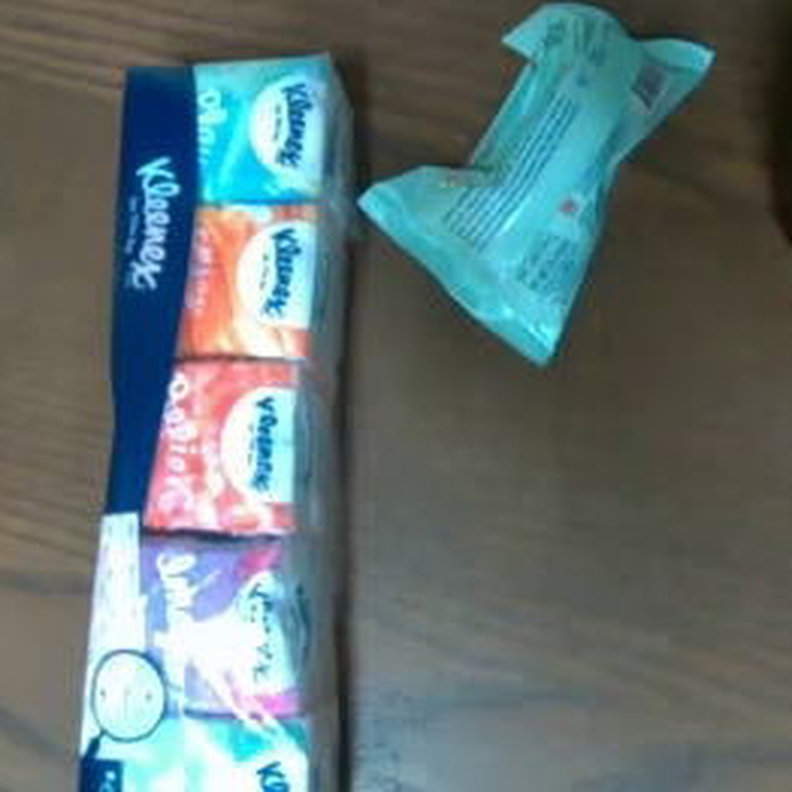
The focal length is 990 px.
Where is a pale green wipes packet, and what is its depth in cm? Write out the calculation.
Position in the image: (494, 219)
Edges: (448, 292), (601, 11)
Apparent size = √((601 − 448)² + (292 − 11)²) = 320 px
True size ≈ 11.1 cm
Distance from the camera = focal length × true size ÷ apparent size = 990 × 11.1 ÷ 320 = 34.3 cm
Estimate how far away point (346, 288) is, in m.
0.36
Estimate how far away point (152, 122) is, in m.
0.33
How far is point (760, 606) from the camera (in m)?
0.34
